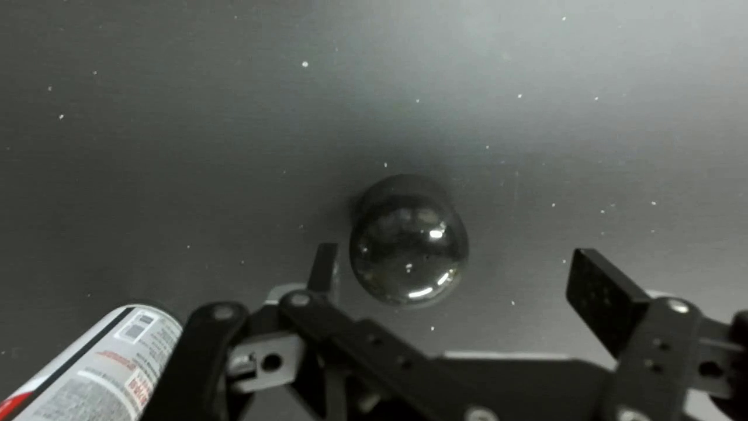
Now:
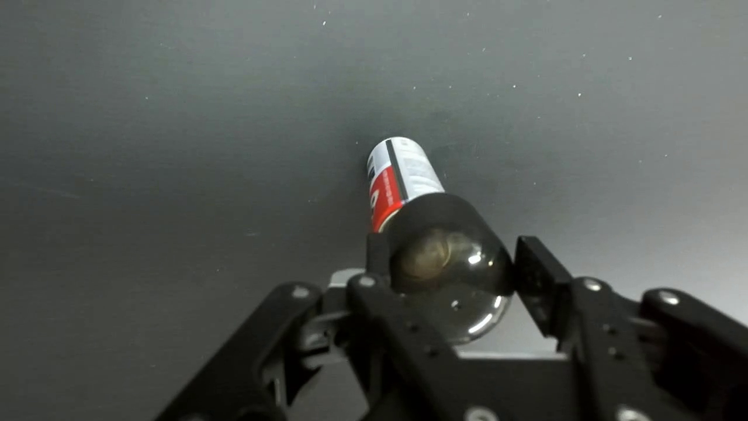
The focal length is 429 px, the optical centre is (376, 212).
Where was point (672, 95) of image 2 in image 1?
hidden
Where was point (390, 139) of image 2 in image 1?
[133, 308]
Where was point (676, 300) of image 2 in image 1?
on the gripper
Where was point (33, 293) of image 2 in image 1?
out of view
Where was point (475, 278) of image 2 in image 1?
moved
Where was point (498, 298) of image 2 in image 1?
moved
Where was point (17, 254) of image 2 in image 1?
out of view
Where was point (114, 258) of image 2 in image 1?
out of view
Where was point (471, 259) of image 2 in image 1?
moved
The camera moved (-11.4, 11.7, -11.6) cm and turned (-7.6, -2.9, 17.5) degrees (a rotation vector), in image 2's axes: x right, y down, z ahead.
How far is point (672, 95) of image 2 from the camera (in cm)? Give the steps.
Match in image 1: hidden, so can't triangulate
Estimated depth: about 36.5 cm
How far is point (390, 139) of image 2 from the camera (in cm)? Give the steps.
Match in image 1: (133, 308)
Lens distortion: small
Without the rotation = (133, 308) rotated by (7.6, 2.9, -17.5) degrees = (197, 310)
Parallax in x = 197 - 390 = -193 px
Pixels from centre = 197 - 376 = -179 px
Depth = (focal length * move right - pixels from centre * move ahead) / parallax = (429 * (-11.4) - (-179) * (-11.6)) / (-193) = (-4890.6 - 2076.4) / (-193) = -6967 / (-193) = 36.1 cm
